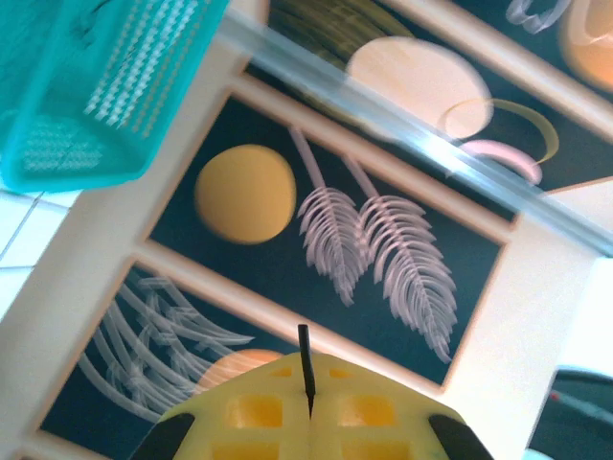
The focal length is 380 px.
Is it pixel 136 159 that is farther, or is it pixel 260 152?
pixel 260 152

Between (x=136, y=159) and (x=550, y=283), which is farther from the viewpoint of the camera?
(x=550, y=283)

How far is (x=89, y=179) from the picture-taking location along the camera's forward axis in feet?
1.201

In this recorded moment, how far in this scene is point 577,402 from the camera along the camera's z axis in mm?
1932

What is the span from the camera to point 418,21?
0.496 m

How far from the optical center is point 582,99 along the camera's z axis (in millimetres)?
482

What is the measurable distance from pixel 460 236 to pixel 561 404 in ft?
6.517

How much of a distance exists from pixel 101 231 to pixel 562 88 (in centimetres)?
72.4

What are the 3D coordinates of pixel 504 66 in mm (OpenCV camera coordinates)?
(264, -218, 495)

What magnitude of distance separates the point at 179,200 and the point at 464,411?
66.2 centimetres

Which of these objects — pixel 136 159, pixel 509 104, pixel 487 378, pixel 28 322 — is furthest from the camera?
pixel 487 378

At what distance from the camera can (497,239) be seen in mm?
753

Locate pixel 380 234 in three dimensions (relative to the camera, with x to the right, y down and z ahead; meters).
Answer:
(0.145, 0.004, 0.722)

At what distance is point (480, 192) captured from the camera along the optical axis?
2.475 feet

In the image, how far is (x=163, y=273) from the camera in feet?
2.165

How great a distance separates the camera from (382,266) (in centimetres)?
71.8

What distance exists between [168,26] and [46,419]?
0.633 metres

